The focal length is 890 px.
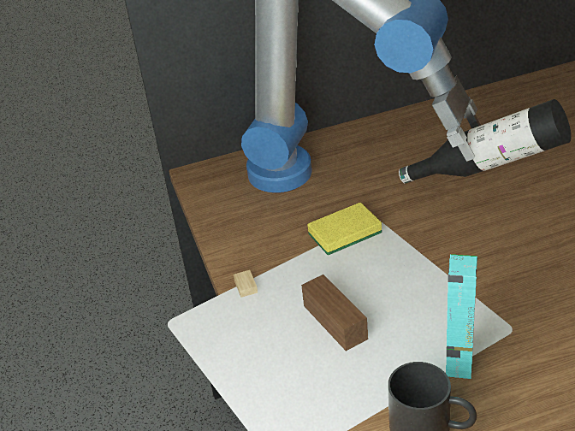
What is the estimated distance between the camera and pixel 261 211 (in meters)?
1.673

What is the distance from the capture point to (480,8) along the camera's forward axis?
1.827 metres

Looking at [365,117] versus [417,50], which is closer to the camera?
[417,50]

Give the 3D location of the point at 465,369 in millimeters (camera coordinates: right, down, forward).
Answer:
(259, 223, 1305)

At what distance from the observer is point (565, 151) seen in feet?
5.672

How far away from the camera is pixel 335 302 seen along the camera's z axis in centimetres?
139.8

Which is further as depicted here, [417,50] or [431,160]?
[431,160]

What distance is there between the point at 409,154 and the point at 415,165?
6.31 inches

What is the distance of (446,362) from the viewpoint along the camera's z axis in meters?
1.304

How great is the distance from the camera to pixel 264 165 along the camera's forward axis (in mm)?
1688

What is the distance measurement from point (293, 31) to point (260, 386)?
1.990 feet

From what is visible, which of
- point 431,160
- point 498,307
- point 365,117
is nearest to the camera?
point 498,307

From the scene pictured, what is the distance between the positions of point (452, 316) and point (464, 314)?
1.7cm

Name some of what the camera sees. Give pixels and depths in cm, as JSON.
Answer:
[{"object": "bottle", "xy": [498, 143], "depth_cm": 149.8}, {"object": "mug", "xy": [423, 393], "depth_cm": 127.2}, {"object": "block", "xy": [334, 312], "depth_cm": 138.1}]

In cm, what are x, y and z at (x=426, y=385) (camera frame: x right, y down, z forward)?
(19.5, 23.9, 125.9)

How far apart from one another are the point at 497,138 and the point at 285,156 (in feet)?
1.275

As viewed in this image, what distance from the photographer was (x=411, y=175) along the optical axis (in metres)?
1.618

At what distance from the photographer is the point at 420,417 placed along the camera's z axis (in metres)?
1.183
